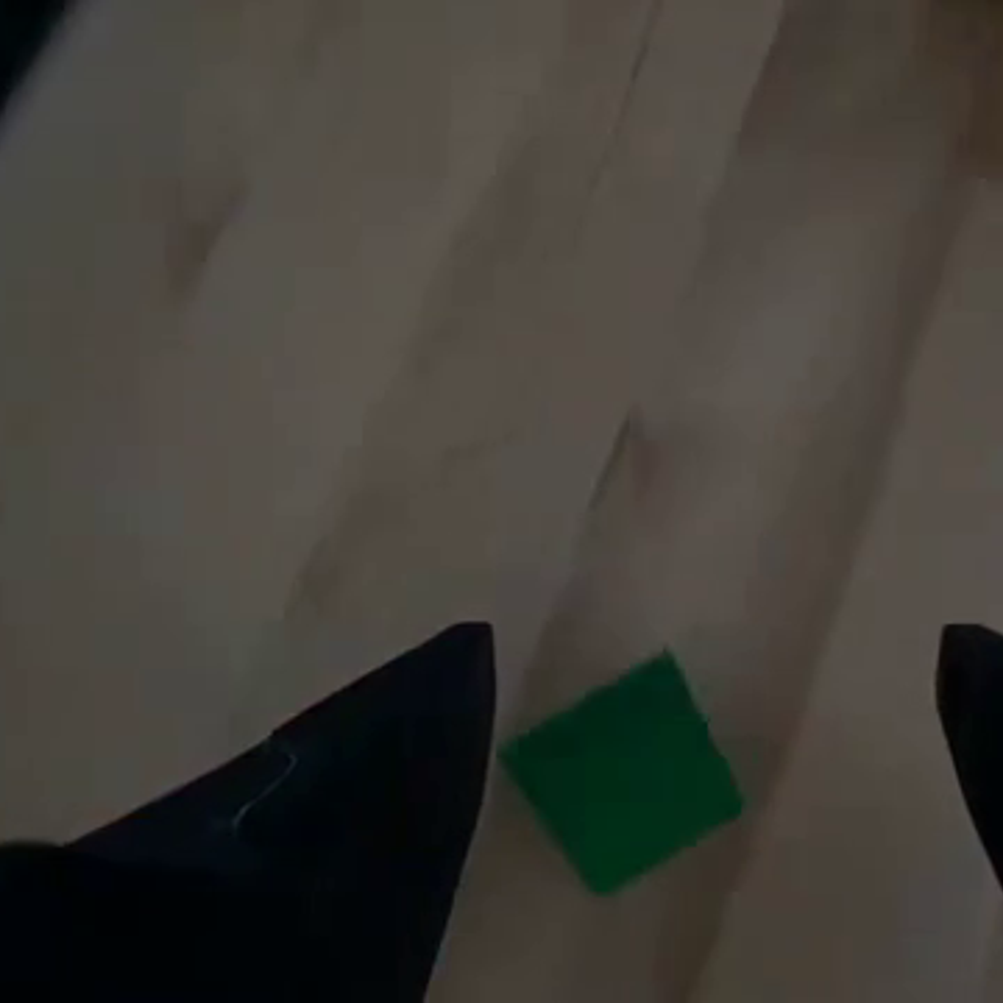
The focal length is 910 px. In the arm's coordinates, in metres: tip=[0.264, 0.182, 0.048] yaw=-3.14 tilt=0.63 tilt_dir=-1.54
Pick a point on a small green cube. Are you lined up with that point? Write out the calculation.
Small green cube: pixel (622, 770)
Going straight down, the gripper lands at: (704, 693)
Error right in the picture: about -0.014 m
Error up in the picture: about -0.013 m
Picture right, in the arm's axes = (cos(yaw), sin(yaw)) = (cos(-3.14), sin(-3.14)) = (-1.000, -0.002)
Picture up, in the arm's axes = (-sin(yaw), cos(yaw)) = (0.002, -1.000)
Move = error right * picture right + error up * picture up = -0.014 * (-1.000, -0.002) + (-0.013) * (0.002, -1.000) = (0.014, 0.013) m
Goal = tip + move = (0.264, 0.182) + (0.014, 0.013) = (0.278, 0.195) m
Length of the move = sqrt(0.014^2 + 0.013^2) = 0.019 m
Lined up (within 0.02 m)? 0.019 < 0.02, so yes
